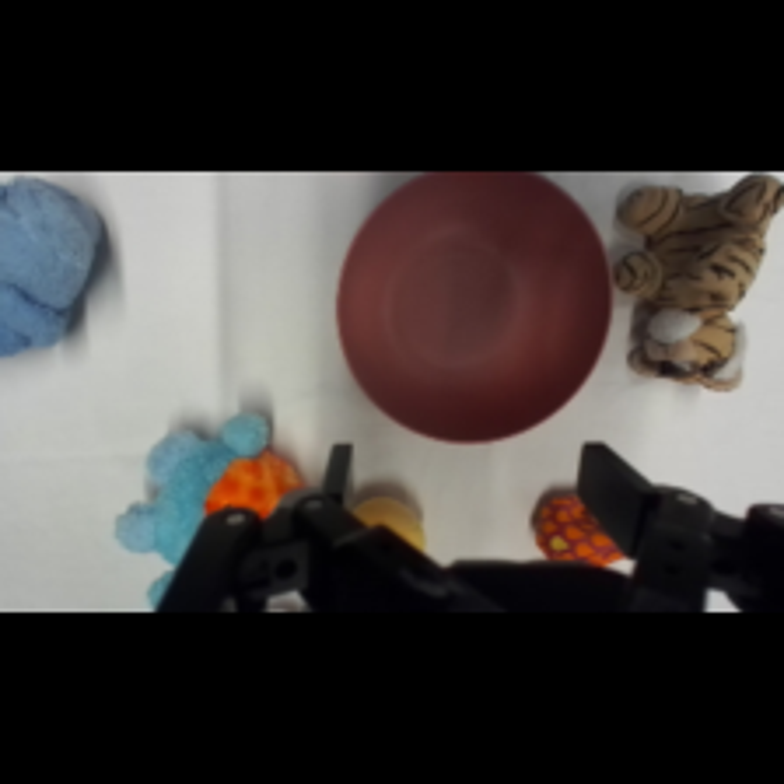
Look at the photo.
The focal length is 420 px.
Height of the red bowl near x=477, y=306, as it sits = 2.1 in.
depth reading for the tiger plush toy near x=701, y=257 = 10.0 in.
